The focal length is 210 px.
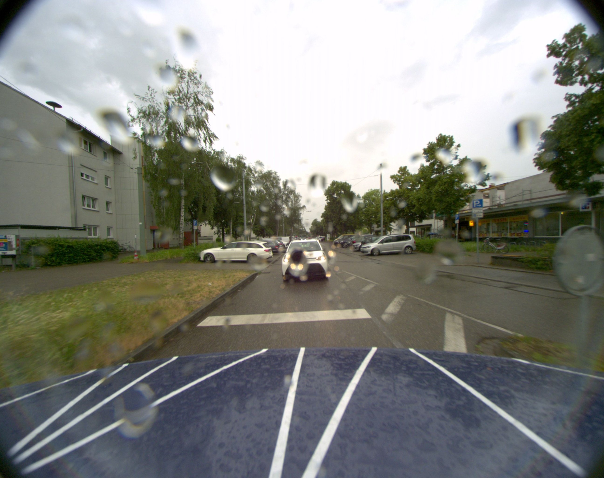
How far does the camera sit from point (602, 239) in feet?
50.1

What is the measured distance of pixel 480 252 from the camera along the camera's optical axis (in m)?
15.7

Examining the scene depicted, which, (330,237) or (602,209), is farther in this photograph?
(330,237)

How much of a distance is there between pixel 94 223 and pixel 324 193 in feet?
114

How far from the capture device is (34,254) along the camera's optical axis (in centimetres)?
1137

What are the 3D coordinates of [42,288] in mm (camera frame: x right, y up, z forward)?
(-9540, -1724, 7759)

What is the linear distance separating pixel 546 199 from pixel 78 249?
3526cm

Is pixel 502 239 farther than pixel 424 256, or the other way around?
pixel 502 239

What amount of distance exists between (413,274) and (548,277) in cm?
429

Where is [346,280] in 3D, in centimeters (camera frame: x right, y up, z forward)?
(162, -147, 798)

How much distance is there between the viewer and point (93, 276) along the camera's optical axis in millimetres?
10051

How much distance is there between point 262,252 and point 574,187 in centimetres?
1890

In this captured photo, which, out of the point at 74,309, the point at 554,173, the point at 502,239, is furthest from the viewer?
the point at 502,239

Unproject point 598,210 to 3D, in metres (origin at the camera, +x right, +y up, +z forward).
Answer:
(21.13, 2.21, 15.15)

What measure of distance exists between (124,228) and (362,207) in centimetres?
4020

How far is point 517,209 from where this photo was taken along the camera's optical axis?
19.8m

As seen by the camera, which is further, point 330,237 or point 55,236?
point 330,237

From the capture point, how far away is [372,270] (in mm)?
10513

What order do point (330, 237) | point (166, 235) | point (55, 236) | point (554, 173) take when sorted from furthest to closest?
point (330, 237)
point (166, 235)
point (55, 236)
point (554, 173)

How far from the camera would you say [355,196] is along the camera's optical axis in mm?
44137

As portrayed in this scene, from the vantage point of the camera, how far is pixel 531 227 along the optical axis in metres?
19.4

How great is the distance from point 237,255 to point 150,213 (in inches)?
751

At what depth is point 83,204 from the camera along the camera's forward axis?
18982 mm
